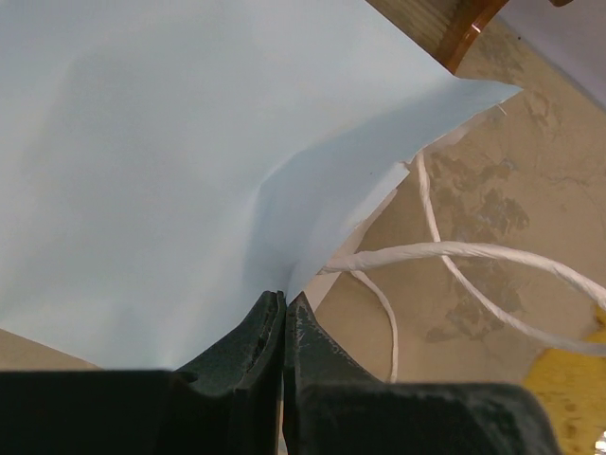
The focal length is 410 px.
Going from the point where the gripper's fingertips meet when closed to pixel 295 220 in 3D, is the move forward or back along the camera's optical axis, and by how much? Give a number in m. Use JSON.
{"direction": "forward", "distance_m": 0.032}

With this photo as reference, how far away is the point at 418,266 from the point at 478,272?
2.63 inches

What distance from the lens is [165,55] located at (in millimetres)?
235

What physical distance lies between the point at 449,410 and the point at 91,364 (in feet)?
0.925

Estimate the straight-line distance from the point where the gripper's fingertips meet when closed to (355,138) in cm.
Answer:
9.4

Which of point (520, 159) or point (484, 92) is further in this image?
point (520, 159)

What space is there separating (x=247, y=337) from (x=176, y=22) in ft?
0.681

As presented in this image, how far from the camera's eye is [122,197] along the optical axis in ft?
0.798

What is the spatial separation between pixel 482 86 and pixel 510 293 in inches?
10.39

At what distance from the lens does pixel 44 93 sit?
23.6 centimetres

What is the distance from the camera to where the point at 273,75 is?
22.6 centimetres

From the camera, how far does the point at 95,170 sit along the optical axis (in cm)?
24.1

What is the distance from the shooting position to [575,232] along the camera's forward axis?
1.406 feet

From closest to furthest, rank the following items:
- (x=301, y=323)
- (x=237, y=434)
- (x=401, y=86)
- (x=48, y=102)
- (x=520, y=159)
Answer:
(x=237, y=434), (x=301, y=323), (x=401, y=86), (x=48, y=102), (x=520, y=159)

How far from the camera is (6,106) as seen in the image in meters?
0.234

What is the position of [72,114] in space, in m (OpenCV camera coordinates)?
(-0.135, -0.066, 0.238)

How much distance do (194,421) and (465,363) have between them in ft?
1.197

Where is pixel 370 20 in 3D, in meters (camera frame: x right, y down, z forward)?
(0.036, -0.108, 0.213)

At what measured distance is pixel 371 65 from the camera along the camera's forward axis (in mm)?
213

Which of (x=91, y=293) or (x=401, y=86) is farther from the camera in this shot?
(x=91, y=293)

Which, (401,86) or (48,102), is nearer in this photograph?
(401,86)

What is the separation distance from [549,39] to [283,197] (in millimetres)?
418

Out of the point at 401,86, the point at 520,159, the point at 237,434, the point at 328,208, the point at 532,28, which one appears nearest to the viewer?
the point at 237,434

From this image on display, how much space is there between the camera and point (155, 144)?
240 mm

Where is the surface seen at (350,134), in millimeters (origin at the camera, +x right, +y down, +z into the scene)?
(25, -48, 210)

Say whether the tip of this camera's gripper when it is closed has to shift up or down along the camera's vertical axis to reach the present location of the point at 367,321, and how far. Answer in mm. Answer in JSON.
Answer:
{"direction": "down", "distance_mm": 50}

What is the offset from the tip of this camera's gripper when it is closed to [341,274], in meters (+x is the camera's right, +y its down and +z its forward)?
(0.036, 0.012, 0.177)
